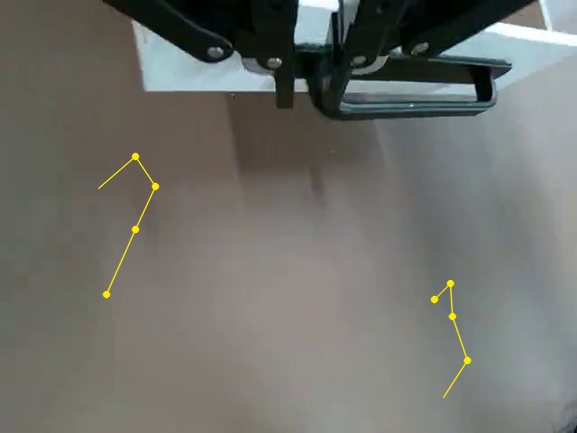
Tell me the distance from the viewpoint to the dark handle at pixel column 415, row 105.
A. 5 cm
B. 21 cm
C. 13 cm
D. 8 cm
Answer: B. 21 cm
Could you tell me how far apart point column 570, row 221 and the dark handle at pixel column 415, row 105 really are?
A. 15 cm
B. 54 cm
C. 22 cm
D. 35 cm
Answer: B. 54 cm
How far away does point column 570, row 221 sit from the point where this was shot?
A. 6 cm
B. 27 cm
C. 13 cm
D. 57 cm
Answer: D. 57 cm
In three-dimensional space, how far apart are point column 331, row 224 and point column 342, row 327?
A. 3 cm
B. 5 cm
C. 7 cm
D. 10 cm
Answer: D. 10 cm
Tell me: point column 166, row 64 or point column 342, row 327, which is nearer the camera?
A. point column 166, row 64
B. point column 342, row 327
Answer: A. point column 166, row 64
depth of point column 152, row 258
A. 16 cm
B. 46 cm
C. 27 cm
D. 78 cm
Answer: C. 27 cm
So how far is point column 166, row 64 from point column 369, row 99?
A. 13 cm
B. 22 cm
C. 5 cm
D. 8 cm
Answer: A. 13 cm
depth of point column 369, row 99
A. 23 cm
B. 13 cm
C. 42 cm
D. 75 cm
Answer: A. 23 cm
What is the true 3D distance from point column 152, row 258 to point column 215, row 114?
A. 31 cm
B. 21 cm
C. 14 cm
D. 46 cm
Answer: C. 14 cm
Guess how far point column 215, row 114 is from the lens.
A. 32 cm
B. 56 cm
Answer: A. 32 cm
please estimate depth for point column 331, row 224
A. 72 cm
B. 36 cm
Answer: B. 36 cm
